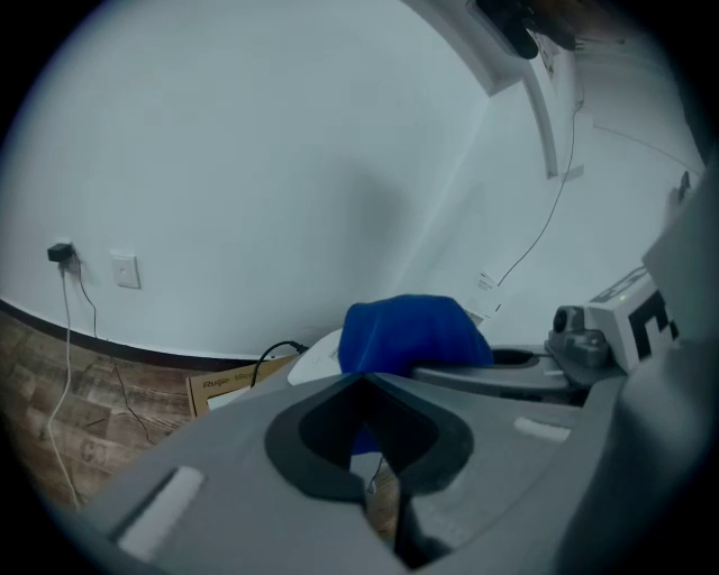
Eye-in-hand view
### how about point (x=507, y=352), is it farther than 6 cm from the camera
yep

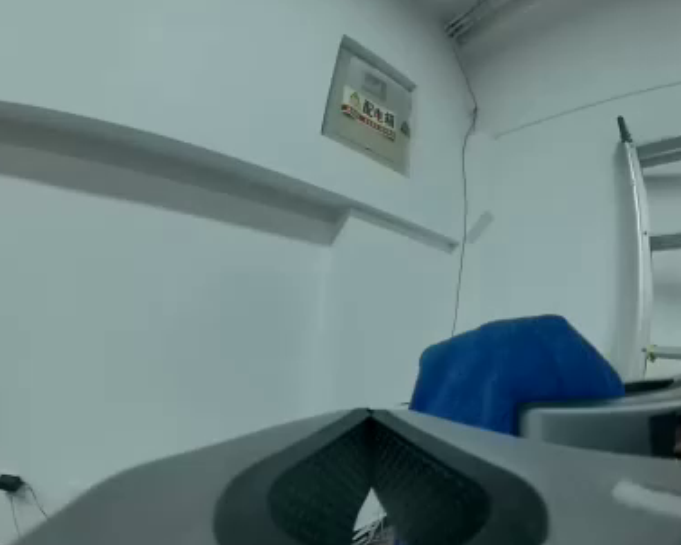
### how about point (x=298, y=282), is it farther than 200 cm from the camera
nope

